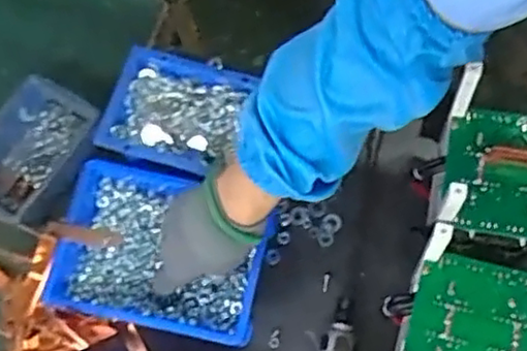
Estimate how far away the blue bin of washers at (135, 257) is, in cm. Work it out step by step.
Endpoints: (57, 244), (256, 289)
True size ≈ 20.0 cm
Apparent size = sqrt((256 - 57)^2 + (289 - 244)^2) = 204 px
Focal length ≈ 680 px
Distance from the camera = focal length * true size / apparent size = 680 * 20.0 / 204 = 66.7 cm
